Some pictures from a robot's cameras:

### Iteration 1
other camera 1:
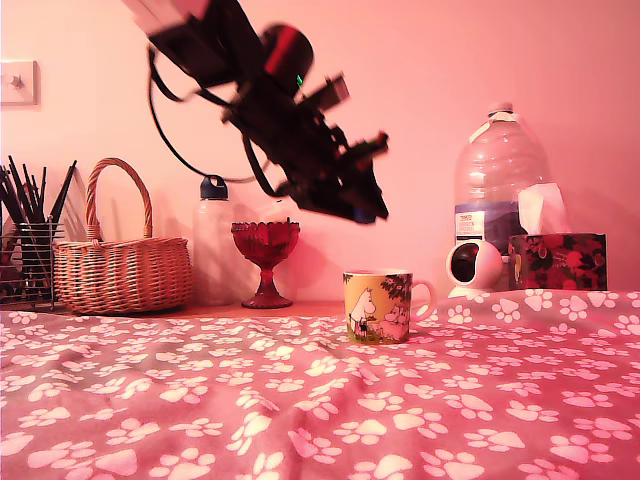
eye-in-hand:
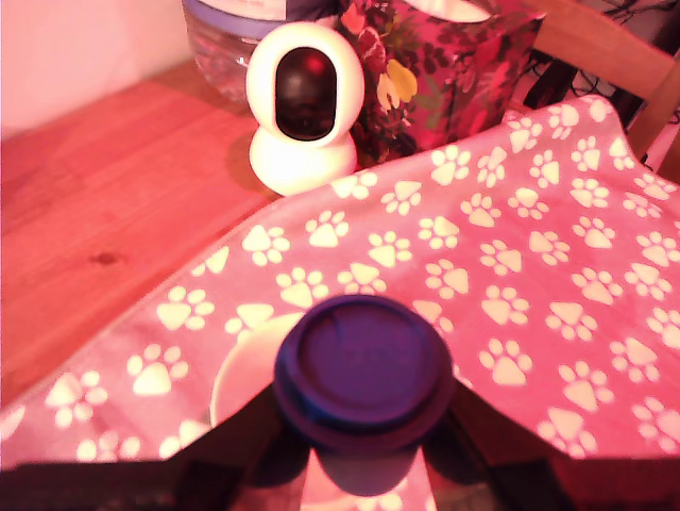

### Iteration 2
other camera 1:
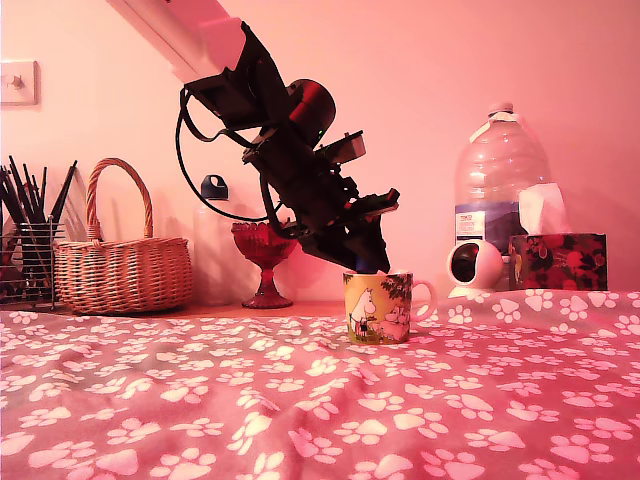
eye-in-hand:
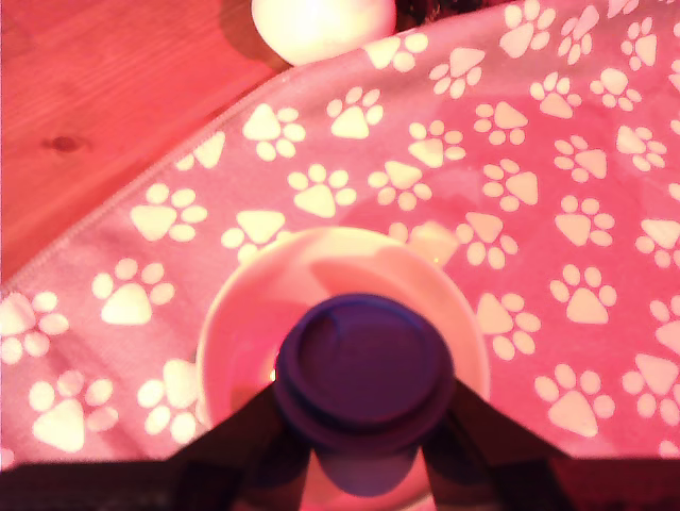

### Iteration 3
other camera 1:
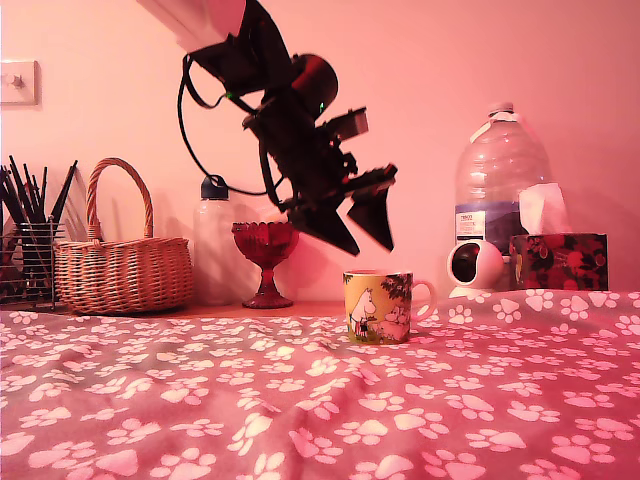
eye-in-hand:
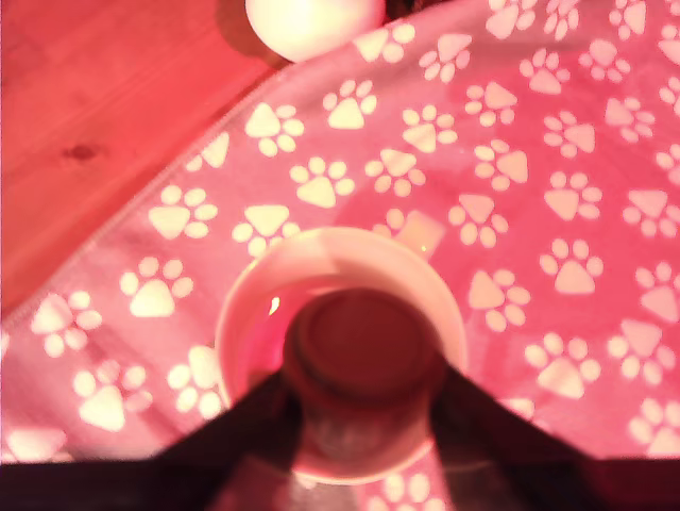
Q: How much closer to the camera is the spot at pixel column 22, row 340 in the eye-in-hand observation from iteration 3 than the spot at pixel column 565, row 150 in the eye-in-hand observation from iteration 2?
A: 0.052 metres
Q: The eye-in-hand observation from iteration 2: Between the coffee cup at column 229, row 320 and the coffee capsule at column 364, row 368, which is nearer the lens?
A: The coffee capsule
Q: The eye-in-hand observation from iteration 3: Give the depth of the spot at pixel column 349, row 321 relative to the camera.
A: ~0.111 metres
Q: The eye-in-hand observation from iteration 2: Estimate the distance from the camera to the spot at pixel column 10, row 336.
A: ~0.200 metres
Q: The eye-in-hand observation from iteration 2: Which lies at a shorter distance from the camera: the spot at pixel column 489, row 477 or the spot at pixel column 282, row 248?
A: The spot at pixel column 489, row 477
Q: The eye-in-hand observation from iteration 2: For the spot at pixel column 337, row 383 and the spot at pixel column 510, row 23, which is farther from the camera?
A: The spot at pixel column 510, row 23
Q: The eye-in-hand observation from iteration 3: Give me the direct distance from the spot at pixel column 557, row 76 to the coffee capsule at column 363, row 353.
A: ~0.271 metres
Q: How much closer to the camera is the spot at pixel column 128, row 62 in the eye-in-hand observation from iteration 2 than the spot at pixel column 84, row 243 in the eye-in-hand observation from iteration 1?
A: 0.057 metres
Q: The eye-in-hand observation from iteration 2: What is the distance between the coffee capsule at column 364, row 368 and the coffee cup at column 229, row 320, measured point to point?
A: ~0.067 metres
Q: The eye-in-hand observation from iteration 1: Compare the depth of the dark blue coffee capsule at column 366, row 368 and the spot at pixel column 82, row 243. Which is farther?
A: The spot at pixel column 82, row 243
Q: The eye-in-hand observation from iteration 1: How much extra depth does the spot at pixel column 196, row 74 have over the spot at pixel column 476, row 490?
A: ~0.380 metres
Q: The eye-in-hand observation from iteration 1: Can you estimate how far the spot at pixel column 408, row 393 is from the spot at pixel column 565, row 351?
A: ~0.274 metres
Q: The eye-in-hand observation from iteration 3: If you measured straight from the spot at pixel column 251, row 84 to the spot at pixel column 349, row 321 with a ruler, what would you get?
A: ~0.224 metres
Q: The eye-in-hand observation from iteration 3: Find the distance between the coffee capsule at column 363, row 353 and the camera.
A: ~0.105 metres
